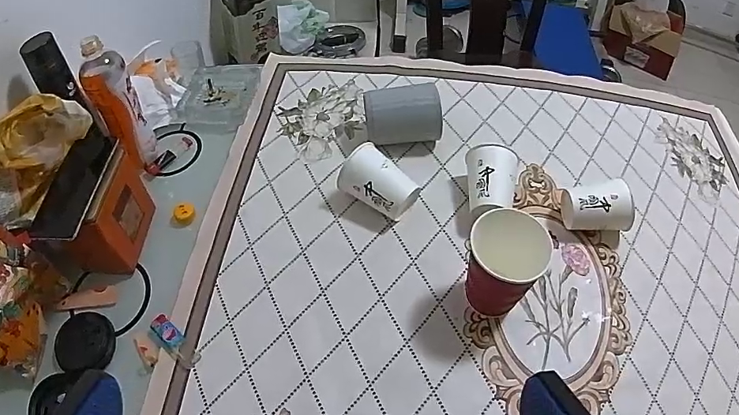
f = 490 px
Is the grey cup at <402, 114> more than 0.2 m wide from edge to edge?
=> No.
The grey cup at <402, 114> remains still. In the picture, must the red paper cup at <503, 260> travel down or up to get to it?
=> Up.
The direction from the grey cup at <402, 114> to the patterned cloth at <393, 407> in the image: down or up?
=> Down.
